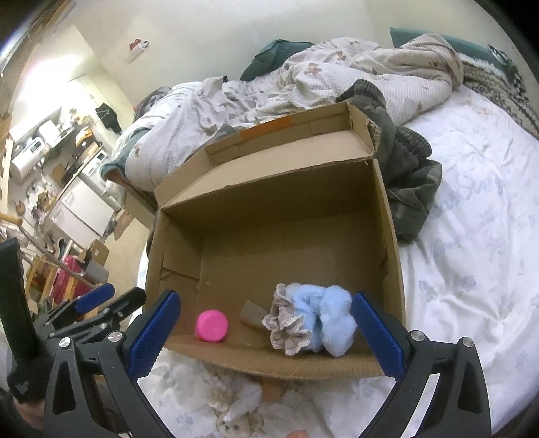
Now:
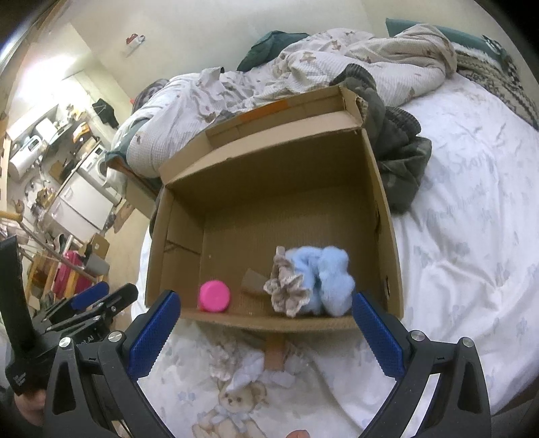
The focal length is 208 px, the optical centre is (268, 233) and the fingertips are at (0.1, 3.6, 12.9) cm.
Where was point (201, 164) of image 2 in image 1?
[198, 189]
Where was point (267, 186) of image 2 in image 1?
[268, 213]
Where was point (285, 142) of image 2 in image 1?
[288, 172]
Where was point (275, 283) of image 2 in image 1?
[274, 322]
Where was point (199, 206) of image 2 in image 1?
[197, 228]
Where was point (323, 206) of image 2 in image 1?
[328, 236]
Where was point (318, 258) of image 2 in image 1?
[320, 298]
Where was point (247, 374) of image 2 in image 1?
[244, 405]
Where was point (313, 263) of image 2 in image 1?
[314, 303]
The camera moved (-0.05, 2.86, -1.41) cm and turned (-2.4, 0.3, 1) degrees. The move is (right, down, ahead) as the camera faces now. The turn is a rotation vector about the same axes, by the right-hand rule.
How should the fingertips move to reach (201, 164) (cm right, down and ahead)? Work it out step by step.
Match in image 1: (198, 189)
Lens distortion: too large to triangulate
Depth by eye ~ 27.3 cm
Right of the camera ~ -9.4 cm
Down from the camera ~ -9.7 cm
Offset = (right, down, depth) - fingertips = (-9.4, -9.7, 27.3) - (0.1, 3.6, 12.9) = (-9.5, -13.3, 14.4) cm
Between the fingers? no
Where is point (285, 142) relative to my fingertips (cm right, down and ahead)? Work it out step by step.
Match in image 1: (288, 172)
Lens distortion: too large to triangulate
Depth by eye ~ 20.6 cm
Right of the camera ~ 1.9 cm
Down from the camera ~ -9.7 cm
Offset = (right, down, depth) - fingertips = (1.9, -9.7, 20.6) - (0.1, 3.6, 12.9) = (1.8, -13.3, 7.7) cm
Between the fingers? no
